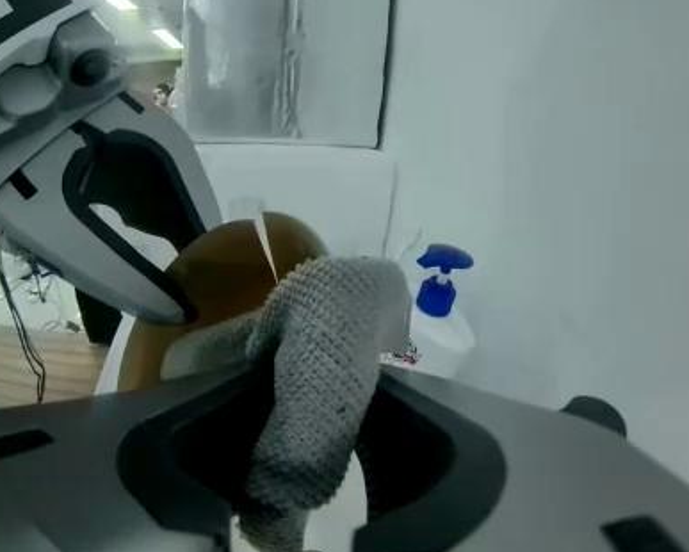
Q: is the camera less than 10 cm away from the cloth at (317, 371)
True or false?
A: True.
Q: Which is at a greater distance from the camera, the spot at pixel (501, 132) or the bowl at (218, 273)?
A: It would be the spot at pixel (501, 132).
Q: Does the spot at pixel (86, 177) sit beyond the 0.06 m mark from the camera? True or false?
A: True.
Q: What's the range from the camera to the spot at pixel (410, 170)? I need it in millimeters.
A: Estimated at 411 mm.
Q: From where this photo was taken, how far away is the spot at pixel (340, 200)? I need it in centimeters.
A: 44.7 cm.
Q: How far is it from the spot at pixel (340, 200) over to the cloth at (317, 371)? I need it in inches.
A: Straight line: 16.0 in.
